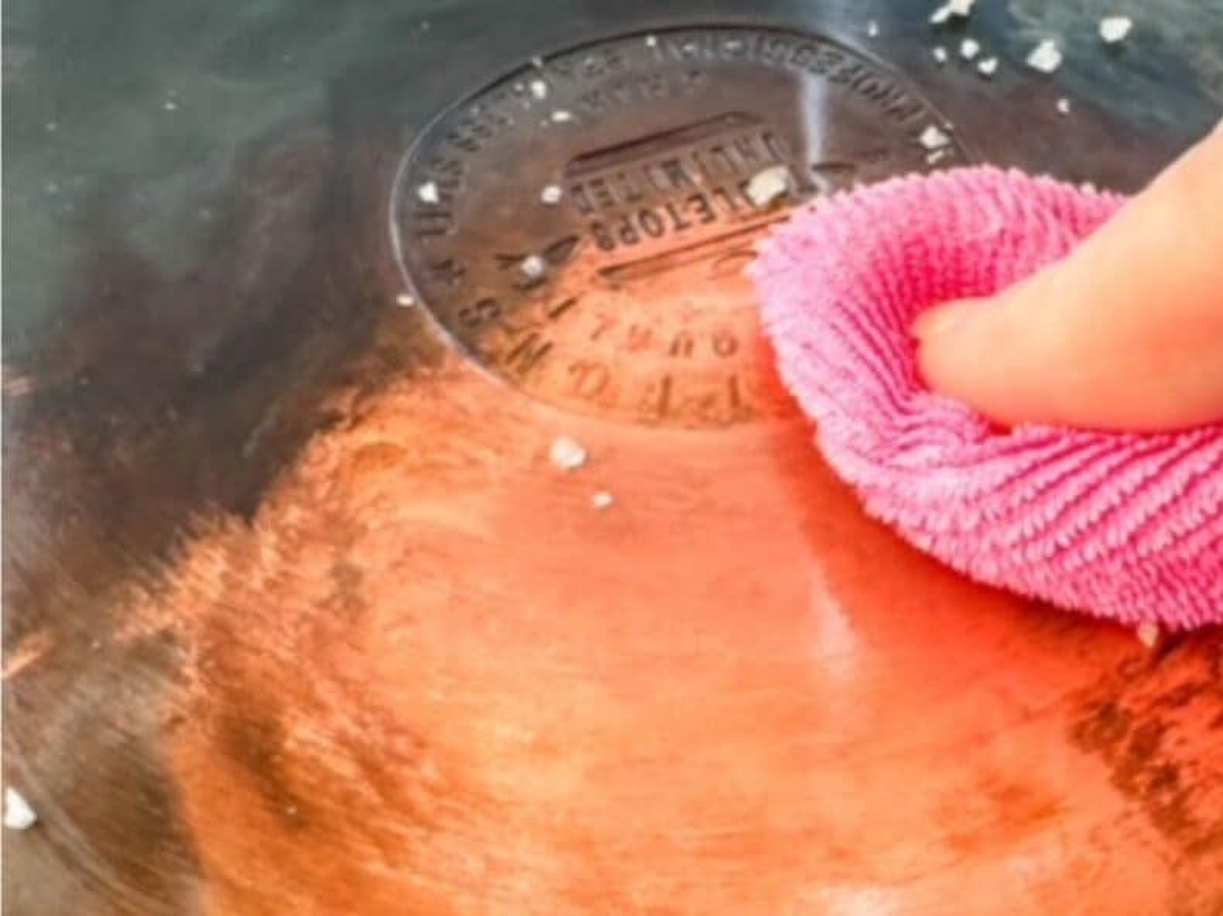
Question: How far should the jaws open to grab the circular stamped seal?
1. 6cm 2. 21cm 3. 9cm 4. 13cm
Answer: 1.

